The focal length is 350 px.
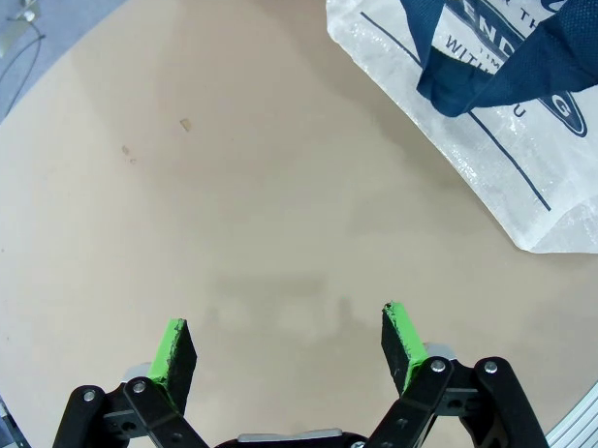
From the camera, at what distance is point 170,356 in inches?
4.38

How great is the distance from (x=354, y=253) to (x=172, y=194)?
14.8 centimetres

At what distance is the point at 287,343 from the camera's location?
24.6 centimetres

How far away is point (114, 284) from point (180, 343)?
0.583 feet

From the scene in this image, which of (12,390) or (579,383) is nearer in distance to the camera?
(579,383)

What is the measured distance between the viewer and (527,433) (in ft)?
0.202

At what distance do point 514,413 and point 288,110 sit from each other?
0.248 metres

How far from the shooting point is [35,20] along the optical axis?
1428mm

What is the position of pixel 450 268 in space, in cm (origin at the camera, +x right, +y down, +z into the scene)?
(11.1, 3.3, 24.1)

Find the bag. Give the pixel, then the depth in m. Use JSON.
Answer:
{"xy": [510, 173], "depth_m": 0.233}

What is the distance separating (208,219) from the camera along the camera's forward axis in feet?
0.857

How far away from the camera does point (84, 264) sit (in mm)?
268

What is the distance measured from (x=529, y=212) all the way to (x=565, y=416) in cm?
19.4

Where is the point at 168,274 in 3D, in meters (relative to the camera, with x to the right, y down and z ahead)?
(-0.102, 0.039, 0.260)

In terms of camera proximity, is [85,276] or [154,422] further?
[85,276]

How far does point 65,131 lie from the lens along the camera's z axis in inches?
11.25

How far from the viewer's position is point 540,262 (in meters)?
0.234

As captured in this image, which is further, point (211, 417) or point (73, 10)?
point (73, 10)
